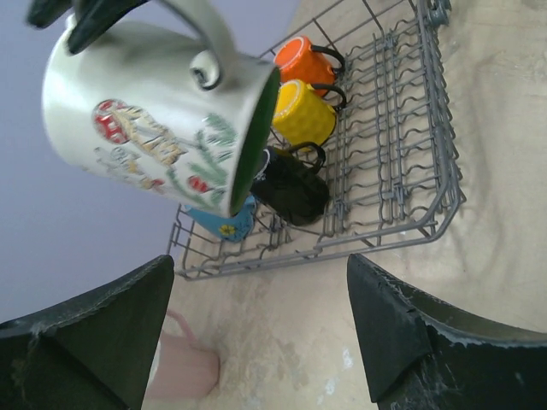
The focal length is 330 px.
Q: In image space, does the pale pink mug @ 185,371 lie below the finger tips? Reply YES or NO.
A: YES.
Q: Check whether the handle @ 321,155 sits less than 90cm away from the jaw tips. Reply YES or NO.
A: YES
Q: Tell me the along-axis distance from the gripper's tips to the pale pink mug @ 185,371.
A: 53mm ahead.
